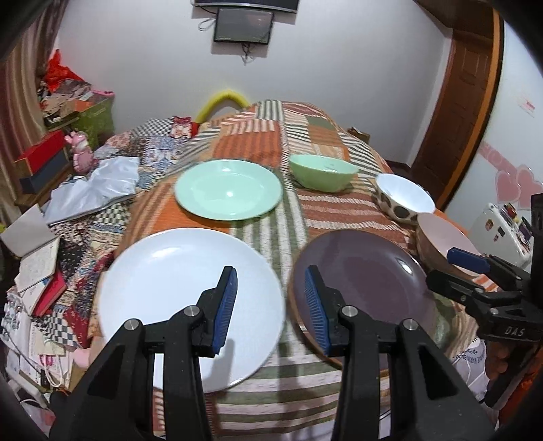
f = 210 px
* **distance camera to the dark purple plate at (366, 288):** 8.5 in.
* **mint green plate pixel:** (227, 188)
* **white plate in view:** Yes.
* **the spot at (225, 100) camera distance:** 55.0 in.
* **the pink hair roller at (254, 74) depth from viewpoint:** Pink hair roller not visible.
